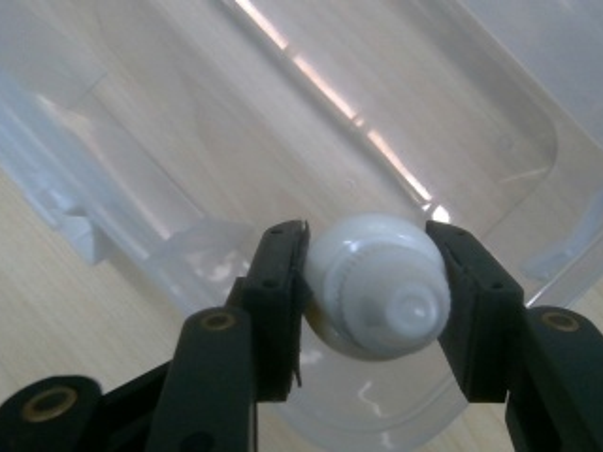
Does pixel (55,315) fall at a range of less than 10 centimetres from the camera? Answer yes or no.
no
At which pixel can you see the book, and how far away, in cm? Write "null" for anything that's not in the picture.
null
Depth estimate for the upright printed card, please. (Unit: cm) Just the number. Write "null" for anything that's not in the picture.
null
Please give distance of pixel (411,151) from pixel (78,277). (Unit: cm) Just the number.
19.9
